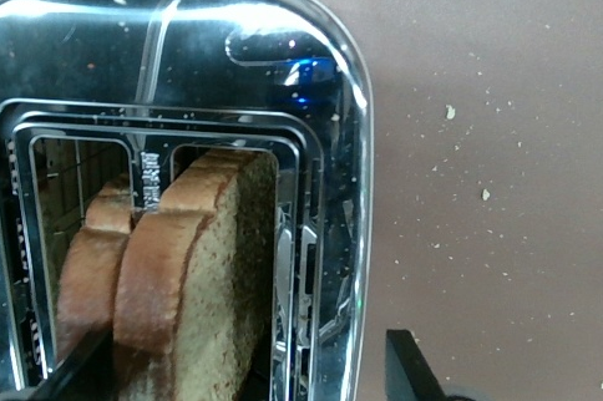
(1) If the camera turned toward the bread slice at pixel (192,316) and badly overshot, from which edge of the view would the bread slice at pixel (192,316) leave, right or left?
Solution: Right
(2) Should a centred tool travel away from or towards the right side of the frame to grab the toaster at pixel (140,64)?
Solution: Away from
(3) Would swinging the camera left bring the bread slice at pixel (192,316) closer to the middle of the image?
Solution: Yes
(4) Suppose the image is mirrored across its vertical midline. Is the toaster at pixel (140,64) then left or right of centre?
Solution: Right
